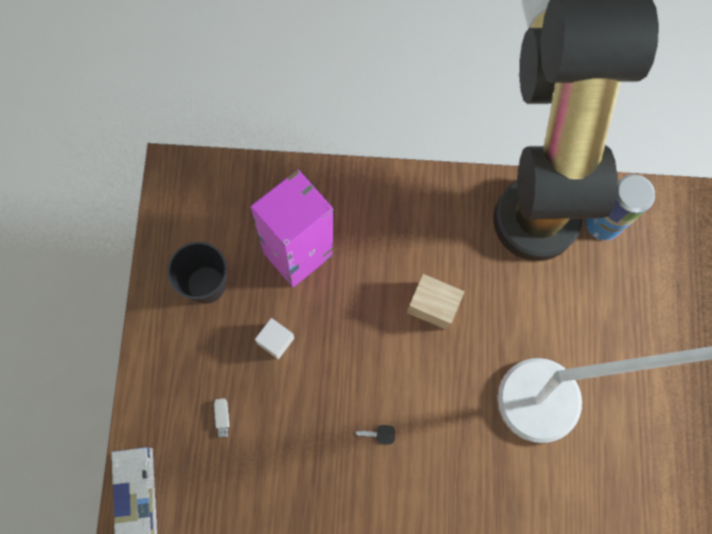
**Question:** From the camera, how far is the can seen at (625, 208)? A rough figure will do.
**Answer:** around 106cm

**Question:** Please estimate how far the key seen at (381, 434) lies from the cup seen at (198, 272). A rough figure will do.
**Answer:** around 34cm

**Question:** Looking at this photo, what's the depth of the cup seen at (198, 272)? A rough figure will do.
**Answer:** around 114cm

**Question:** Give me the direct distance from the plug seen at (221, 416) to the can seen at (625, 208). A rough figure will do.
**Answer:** around 60cm

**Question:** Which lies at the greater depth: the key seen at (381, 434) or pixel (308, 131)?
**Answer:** pixel (308, 131)

